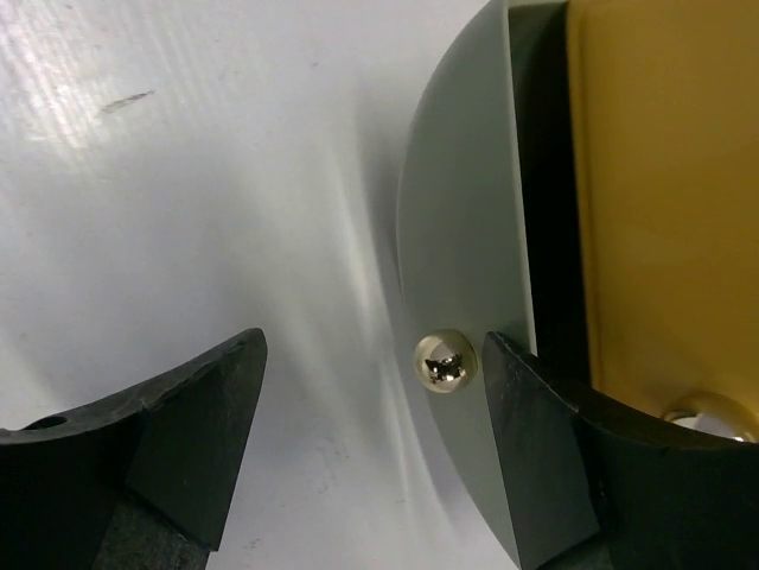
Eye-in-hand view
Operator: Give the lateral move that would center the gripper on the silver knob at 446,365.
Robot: Close to 2.4 cm to the right.
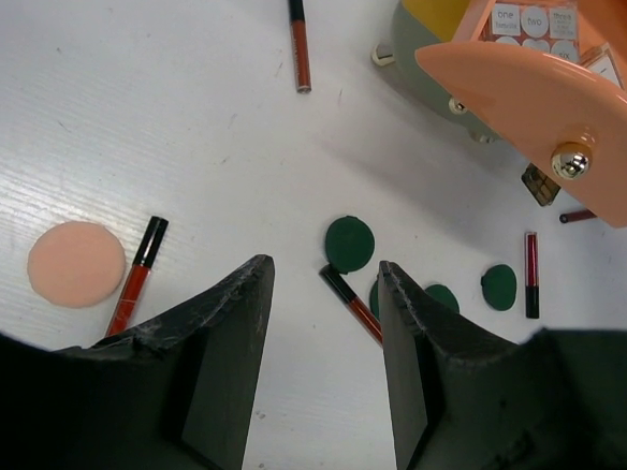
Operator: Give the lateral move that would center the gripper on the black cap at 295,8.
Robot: Close to 3.8 cm to the left.
